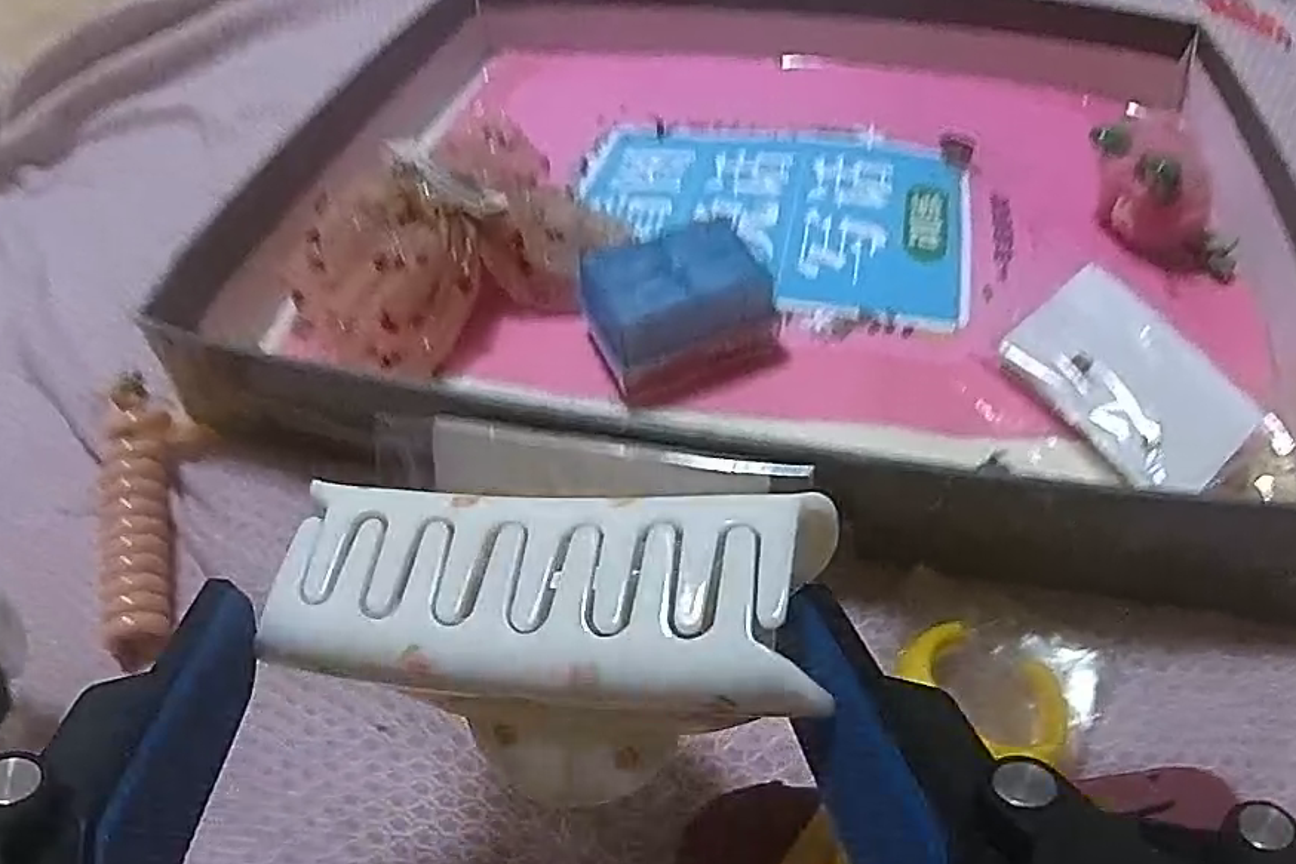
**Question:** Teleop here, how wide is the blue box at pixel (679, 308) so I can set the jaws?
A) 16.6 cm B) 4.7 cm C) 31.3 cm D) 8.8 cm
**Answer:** B) 4.7 cm

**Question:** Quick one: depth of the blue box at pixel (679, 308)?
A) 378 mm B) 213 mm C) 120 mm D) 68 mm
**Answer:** B) 213 mm

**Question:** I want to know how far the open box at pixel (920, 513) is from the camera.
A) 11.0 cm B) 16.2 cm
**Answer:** B) 16.2 cm

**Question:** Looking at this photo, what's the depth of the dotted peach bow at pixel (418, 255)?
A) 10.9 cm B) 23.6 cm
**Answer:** B) 23.6 cm

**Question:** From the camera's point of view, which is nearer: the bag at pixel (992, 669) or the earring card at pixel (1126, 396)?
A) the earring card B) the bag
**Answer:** B) the bag

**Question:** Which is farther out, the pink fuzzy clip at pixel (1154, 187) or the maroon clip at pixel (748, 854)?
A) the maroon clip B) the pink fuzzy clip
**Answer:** B) the pink fuzzy clip

